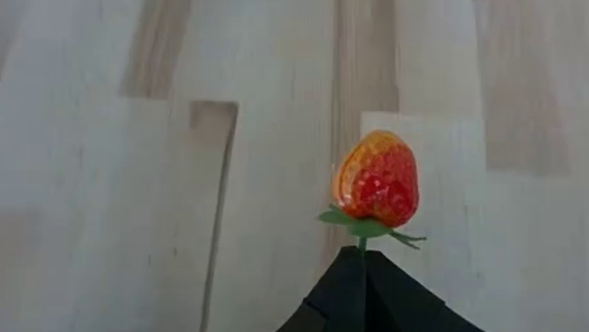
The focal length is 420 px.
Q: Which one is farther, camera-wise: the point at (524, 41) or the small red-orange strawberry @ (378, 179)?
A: The point at (524, 41).
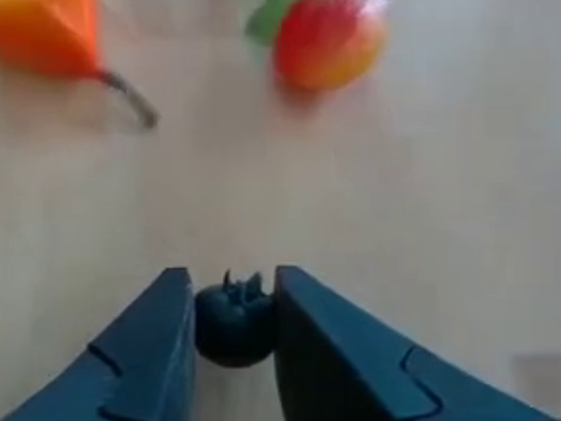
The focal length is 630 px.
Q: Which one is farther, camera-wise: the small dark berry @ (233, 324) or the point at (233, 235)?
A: The point at (233, 235).
